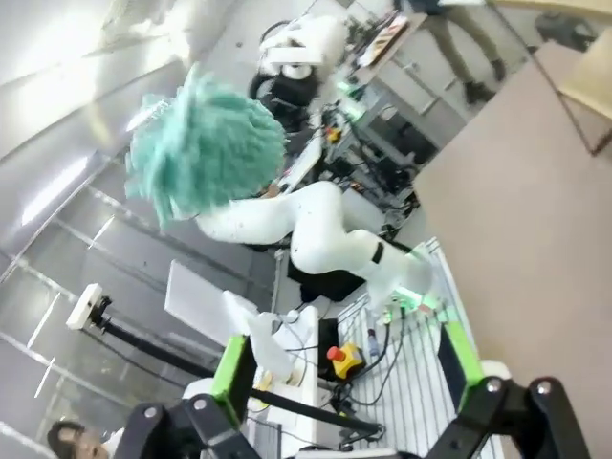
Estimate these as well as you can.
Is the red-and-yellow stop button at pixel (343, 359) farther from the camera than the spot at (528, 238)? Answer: yes
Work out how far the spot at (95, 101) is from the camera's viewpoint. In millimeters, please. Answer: roughly 2421mm
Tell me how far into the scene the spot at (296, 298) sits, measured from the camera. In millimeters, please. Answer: roughly 3183mm
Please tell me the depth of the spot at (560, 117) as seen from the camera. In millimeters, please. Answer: roughly 538mm
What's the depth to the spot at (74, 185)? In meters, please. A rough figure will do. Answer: roughly 2.79m
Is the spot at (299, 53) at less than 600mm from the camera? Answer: yes
